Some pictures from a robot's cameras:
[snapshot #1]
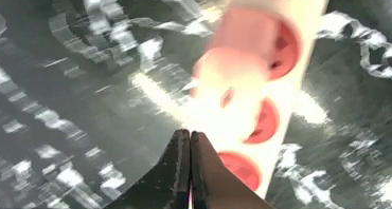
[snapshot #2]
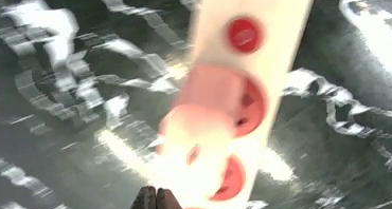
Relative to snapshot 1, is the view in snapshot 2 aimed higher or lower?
higher
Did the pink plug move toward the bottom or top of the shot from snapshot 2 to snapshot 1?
top
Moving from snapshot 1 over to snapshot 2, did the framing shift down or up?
up
